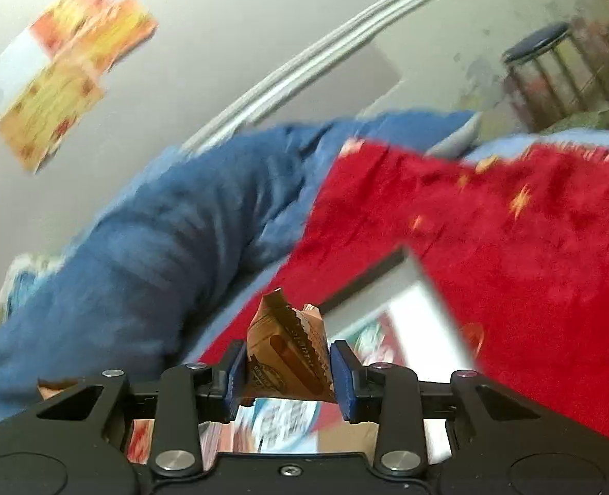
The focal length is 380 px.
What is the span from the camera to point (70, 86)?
0.995 meters

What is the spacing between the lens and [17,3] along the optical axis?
0.886m

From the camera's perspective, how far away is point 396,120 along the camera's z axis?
25.65 inches

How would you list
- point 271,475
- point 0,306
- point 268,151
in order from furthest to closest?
1. point 0,306
2. point 268,151
3. point 271,475

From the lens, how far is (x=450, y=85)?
1.205 m

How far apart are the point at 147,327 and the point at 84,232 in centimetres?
66.4

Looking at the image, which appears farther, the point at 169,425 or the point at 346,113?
the point at 346,113

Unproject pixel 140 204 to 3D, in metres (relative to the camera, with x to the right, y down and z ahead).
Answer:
(-0.290, -0.077, 0.637)

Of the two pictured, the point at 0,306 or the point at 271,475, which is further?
the point at 0,306

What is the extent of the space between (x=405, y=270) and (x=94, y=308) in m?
0.487

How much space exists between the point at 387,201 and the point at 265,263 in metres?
0.323

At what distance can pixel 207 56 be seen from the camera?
1.067m

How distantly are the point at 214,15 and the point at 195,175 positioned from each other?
710 mm

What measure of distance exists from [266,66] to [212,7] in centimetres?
28.1

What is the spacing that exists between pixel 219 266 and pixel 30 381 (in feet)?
1.365

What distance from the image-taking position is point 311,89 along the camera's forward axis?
113.3 cm

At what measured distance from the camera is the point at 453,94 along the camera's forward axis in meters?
1.212

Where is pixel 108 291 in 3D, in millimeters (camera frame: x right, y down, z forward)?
(-319, 70, 569)

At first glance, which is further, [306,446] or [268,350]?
[306,446]

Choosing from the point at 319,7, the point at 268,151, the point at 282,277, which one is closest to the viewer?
the point at 282,277

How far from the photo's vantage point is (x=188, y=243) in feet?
2.185

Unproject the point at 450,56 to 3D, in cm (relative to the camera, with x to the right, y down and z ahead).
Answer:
(52.8, -68.3, 119.0)

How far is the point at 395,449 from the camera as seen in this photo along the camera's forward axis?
2.31 inches
